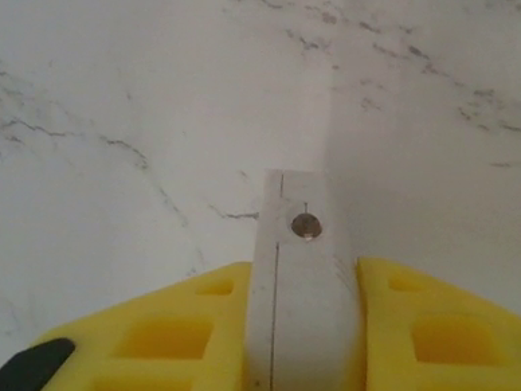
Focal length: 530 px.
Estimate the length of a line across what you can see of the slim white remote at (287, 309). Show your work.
Actual size ~ 1.5 cm
Opposite edges: (247, 309), (360, 309)
Apparent size = 360 - 247 = 113 px
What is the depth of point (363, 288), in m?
0.081
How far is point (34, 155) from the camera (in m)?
0.167
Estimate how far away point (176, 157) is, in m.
0.137
